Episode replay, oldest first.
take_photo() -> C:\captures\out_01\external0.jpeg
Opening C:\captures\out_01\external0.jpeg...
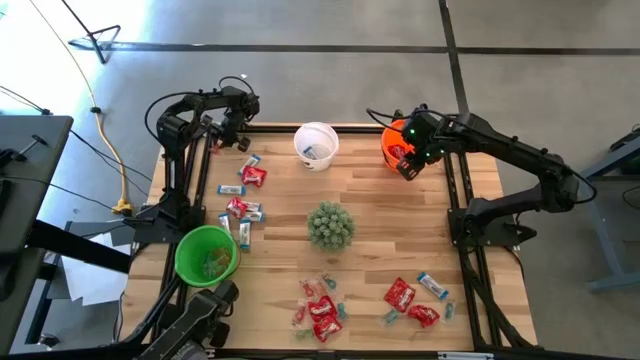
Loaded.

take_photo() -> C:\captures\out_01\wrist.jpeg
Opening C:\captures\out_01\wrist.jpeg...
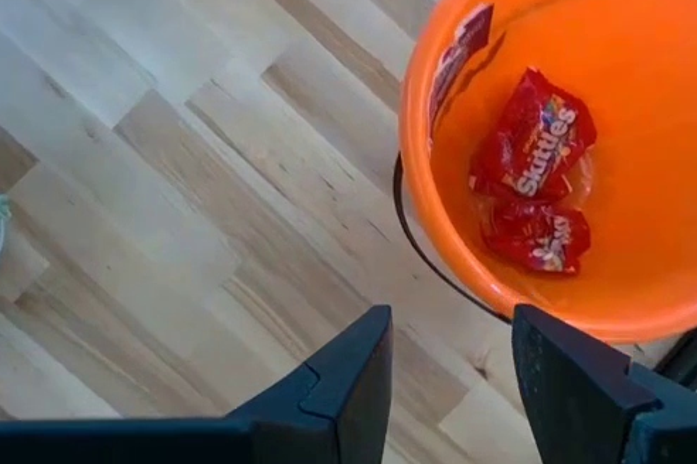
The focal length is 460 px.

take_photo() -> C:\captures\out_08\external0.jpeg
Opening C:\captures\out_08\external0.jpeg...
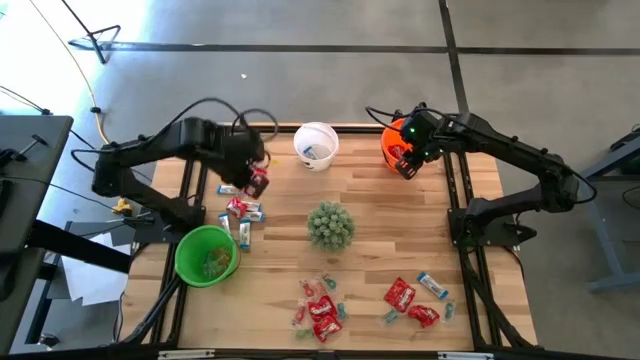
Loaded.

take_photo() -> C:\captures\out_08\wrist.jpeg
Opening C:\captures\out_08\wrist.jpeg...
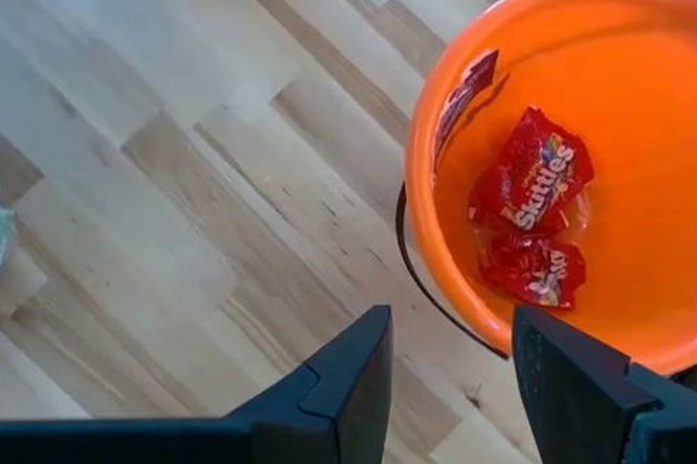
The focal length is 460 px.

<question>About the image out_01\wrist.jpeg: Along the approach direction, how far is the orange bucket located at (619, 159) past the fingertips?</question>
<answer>0.188 m.</answer>
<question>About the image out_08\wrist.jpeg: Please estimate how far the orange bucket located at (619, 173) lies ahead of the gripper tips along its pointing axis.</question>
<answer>0.189 m ahead.</answer>
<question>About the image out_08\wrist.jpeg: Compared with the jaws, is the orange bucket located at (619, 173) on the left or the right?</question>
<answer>Right, that's it.</answer>
